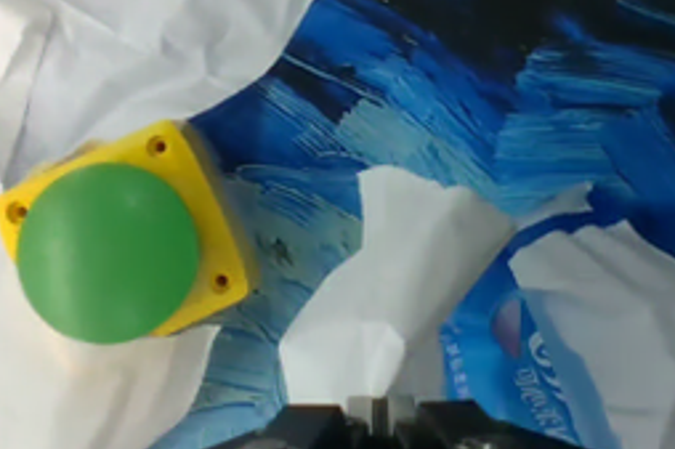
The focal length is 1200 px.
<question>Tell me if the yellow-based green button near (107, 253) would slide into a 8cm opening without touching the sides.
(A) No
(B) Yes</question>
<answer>B</answer>
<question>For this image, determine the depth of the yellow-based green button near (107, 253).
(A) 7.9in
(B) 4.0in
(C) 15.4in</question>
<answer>C</answer>
